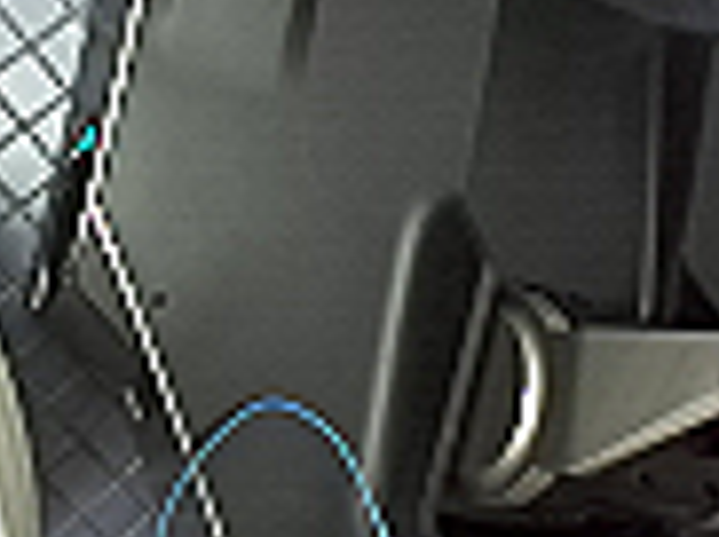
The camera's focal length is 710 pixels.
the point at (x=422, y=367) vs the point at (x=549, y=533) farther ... The point at (x=549, y=533).
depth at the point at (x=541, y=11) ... 22.1 inches.
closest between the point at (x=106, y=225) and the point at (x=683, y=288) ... The point at (x=106, y=225).
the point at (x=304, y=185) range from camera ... 16.5 inches.
